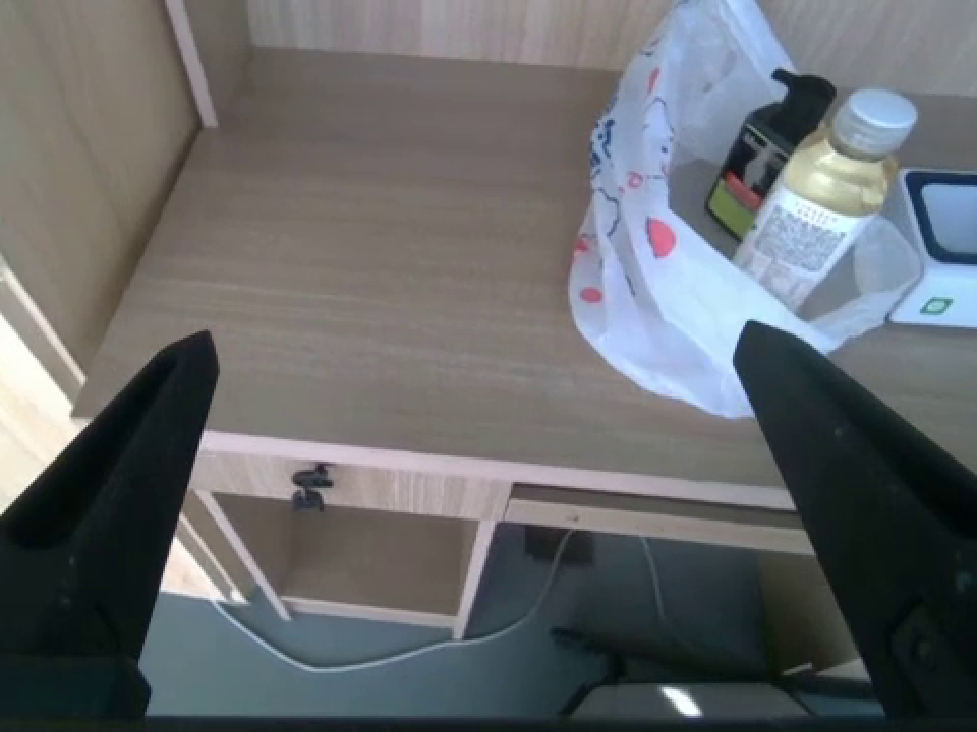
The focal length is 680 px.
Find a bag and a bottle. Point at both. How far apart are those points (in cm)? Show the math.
Bag: at (666, 301), depth ≈ 44.8 cm
Bottle: at (825, 200), depth ≈ 41.3 cm
Difference across the image ≈ 10.4 cm
Depth difference = 44.8 - 41.3 = 3.5 cm
Straight-line distance = sqrt(difference across the image^2 + depth difference^2) = sqrt(10.4^2 + 3.5^2) = 11.0 cm
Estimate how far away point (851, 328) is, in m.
0.423
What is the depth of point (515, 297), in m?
0.528
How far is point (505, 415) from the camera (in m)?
0.467
